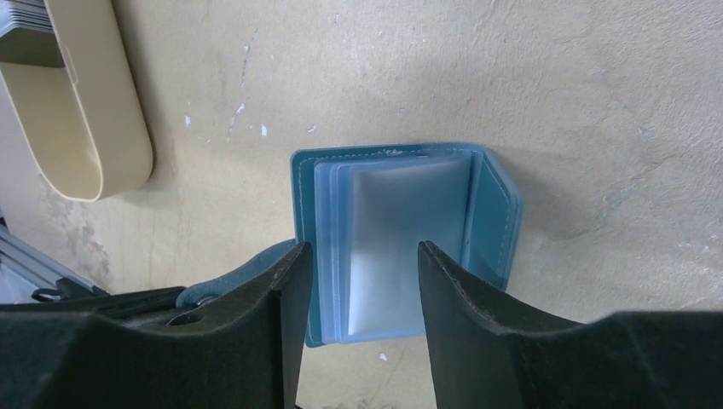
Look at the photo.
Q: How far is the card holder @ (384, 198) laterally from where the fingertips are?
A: Best guess: 0.8 cm right.
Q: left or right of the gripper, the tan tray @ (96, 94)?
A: Easy: left.
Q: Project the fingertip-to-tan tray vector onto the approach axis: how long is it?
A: 13.0 cm forward.
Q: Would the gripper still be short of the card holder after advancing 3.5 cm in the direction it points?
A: no
